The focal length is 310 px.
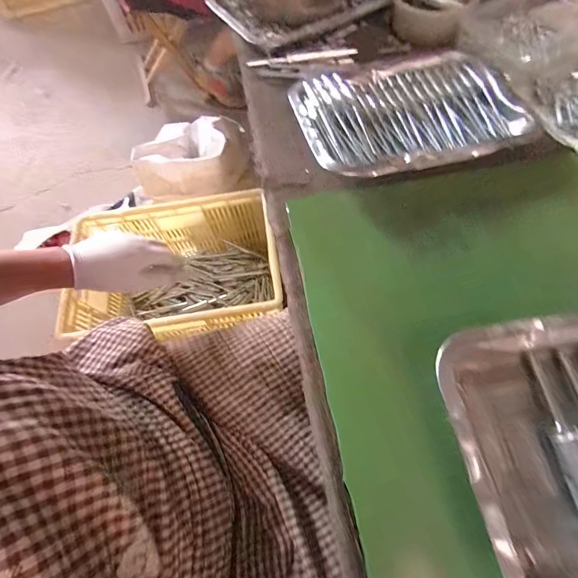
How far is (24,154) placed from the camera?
4.266 ft

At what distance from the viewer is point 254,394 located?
0.39 metres

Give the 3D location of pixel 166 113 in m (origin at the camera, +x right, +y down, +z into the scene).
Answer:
(-0.497, -0.714, 1.278)

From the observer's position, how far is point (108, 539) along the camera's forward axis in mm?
187

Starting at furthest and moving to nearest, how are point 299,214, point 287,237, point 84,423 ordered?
point 299,214, point 287,237, point 84,423

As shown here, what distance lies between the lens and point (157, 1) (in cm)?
93.0

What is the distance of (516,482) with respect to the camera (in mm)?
231

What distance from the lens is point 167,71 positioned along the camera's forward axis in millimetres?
1254

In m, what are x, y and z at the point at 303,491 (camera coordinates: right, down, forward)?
(0.017, 0.241, 0.374)

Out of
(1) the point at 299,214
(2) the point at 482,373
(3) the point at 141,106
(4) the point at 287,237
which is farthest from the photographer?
(3) the point at 141,106

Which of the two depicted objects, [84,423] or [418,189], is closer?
[84,423]

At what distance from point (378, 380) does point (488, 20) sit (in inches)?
19.63

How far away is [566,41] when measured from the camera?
0.41m

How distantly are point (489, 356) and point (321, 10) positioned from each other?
18.95 inches

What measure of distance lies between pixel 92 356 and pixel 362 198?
39.1 centimetres

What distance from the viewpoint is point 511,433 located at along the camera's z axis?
0.24 meters

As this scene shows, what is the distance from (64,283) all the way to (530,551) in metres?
0.49

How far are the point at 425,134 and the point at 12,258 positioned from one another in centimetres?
49.1

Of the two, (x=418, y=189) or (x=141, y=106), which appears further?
(x=141, y=106)

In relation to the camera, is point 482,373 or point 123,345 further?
point 123,345

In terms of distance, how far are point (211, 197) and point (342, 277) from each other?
0.48 metres

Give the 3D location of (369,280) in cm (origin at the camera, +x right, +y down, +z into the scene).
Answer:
(10.2, -1.1, 39.9)

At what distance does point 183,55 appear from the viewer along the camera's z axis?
1.21 meters
